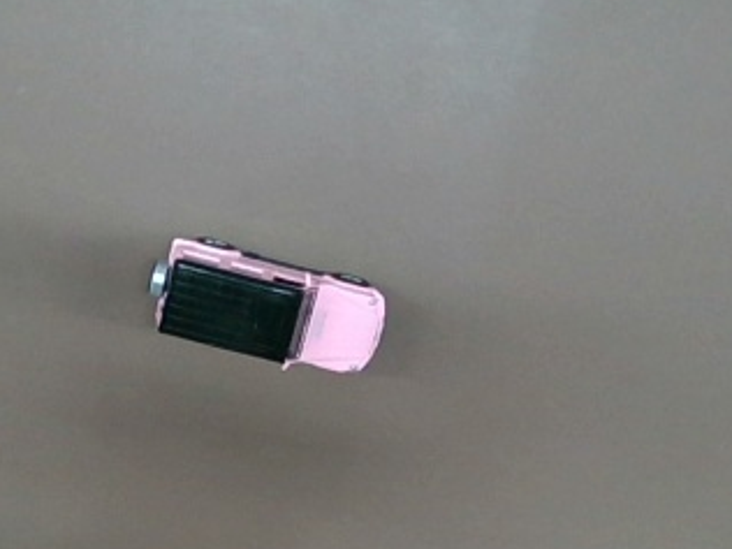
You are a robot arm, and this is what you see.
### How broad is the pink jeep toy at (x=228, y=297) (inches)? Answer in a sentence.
To grasp the pink jeep toy at (x=228, y=297), the gripper must open about 2.1 in.

